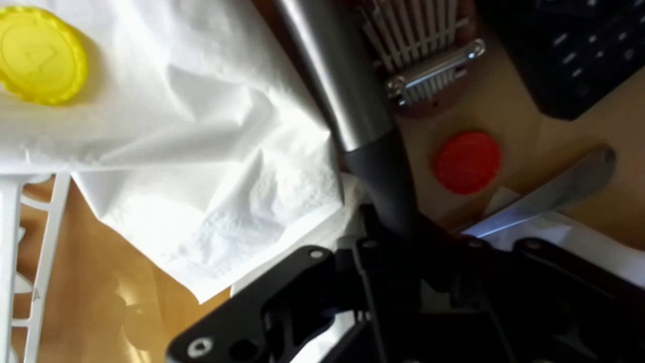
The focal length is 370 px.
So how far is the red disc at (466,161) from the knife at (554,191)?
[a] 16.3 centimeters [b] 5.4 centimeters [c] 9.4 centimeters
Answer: b
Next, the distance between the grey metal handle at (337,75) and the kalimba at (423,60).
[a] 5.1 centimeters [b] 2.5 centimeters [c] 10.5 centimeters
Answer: a
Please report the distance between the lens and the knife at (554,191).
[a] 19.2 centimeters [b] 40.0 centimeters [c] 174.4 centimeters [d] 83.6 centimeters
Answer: a
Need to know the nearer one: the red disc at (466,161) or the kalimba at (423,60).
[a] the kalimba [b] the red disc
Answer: a
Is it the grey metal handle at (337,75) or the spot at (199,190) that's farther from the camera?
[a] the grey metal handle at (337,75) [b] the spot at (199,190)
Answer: b
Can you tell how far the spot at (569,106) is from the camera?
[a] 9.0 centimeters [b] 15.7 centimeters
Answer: b
